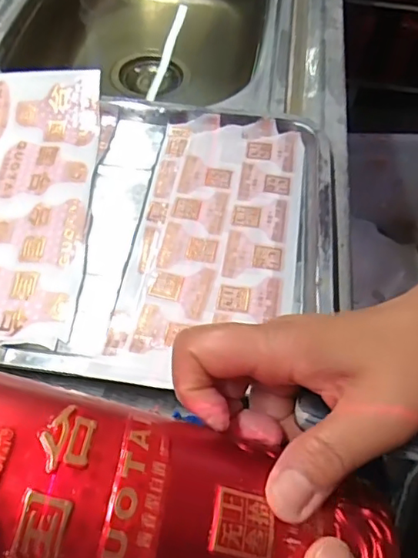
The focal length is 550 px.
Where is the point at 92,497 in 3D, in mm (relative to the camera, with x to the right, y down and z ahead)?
(-40, 74, 183)

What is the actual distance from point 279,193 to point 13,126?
9.93 inches

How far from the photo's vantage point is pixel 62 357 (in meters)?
0.34

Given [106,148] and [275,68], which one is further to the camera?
[275,68]

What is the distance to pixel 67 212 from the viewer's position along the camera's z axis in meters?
0.44

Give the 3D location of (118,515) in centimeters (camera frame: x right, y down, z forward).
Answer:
(-3.1, 8.0, 18.4)

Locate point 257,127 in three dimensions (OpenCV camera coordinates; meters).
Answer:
(0.043, -0.139, 0.503)

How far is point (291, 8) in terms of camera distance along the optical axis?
64.8cm

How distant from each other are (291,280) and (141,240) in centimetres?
11.9

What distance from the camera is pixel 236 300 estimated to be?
390 millimetres

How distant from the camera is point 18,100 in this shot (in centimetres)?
50.3

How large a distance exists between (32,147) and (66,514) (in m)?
0.37

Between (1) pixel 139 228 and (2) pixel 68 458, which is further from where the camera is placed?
(1) pixel 139 228

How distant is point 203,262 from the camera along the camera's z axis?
0.41 m

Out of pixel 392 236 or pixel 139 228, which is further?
pixel 392 236

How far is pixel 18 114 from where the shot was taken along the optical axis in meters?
0.50

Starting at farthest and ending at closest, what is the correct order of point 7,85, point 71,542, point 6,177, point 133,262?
point 7,85 → point 6,177 → point 133,262 → point 71,542

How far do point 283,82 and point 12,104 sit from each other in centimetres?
26.9

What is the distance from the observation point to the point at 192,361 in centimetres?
23.0

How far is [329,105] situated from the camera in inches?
21.47

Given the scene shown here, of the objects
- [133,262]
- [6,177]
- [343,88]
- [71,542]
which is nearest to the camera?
[71,542]

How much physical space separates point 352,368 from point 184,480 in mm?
80

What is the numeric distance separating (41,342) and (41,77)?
0.28 m
